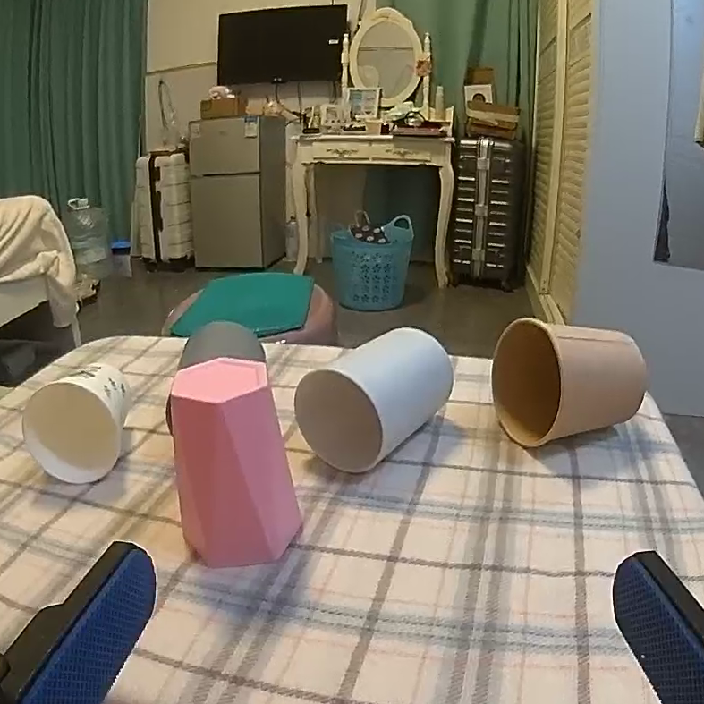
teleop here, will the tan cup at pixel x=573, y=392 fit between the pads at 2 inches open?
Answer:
nope
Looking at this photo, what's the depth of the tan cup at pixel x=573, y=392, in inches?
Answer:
~13.5 inches
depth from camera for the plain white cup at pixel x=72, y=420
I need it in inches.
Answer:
~12.6 inches
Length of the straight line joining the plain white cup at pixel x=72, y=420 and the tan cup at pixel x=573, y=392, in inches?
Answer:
~12.9 inches
